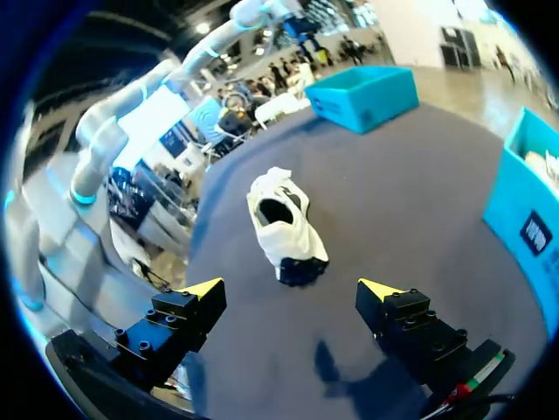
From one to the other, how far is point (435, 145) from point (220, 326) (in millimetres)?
629

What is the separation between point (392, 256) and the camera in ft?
0.81

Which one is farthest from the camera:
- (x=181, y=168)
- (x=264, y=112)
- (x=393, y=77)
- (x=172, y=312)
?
(x=181, y=168)

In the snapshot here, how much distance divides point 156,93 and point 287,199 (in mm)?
2030

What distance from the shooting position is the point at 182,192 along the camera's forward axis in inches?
97.96

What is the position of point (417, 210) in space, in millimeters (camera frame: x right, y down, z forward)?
(220, -8, 267)

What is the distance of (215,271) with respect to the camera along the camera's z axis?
40.3 cm

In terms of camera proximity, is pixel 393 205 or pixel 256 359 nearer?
pixel 256 359

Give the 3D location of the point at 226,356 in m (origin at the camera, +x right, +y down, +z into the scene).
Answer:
(-0.118, 0.256, 0.245)

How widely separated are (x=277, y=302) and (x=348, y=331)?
13.0 cm

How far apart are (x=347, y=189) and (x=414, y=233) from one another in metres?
0.17

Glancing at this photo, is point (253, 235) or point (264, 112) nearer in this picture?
point (253, 235)

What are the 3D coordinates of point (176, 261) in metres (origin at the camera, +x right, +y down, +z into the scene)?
(-1.515, 0.605, 2.029)

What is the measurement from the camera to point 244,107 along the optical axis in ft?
9.37

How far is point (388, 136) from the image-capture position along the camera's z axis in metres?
0.42

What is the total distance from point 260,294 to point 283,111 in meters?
1.74

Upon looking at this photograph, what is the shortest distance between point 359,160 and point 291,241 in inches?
11.79

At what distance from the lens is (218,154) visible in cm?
313.6

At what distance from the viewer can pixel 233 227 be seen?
48.2 cm

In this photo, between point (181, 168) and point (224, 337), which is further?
point (181, 168)

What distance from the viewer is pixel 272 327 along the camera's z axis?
25.6 centimetres

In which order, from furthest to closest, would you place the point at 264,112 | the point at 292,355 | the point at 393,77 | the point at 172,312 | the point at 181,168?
the point at 181,168, the point at 264,112, the point at 393,77, the point at 292,355, the point at 172,312

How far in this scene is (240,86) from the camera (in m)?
2.71
